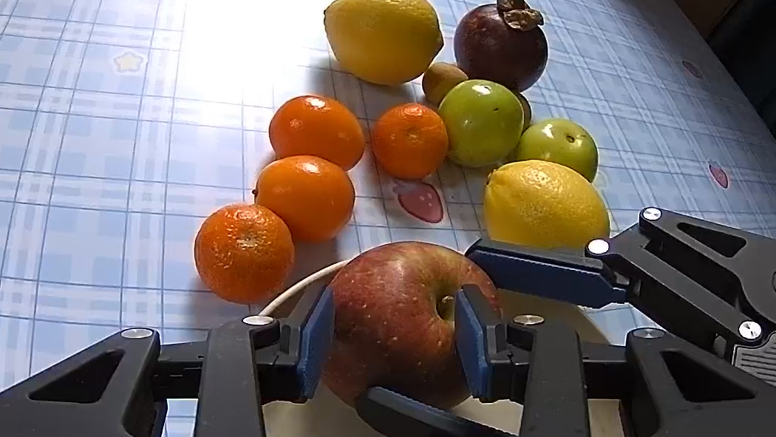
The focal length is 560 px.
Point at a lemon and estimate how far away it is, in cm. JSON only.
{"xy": [384, 29], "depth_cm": 27.6}
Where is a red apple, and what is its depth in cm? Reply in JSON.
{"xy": [396, 293], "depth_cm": 13.9}
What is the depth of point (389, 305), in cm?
13.8
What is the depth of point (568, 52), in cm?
42.3
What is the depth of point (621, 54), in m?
0.462
